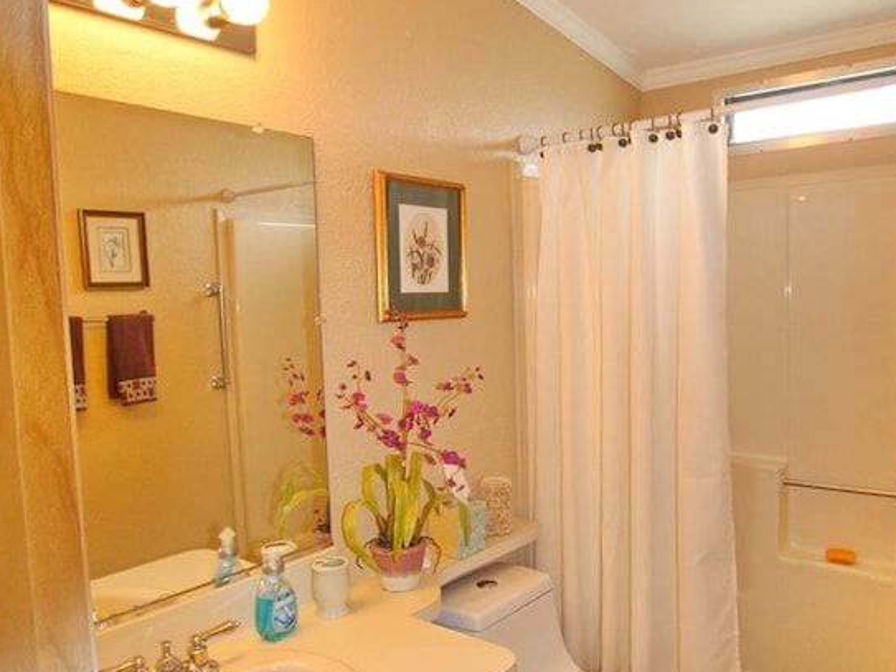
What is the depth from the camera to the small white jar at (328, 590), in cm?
147.5
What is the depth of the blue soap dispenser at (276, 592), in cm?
137.8
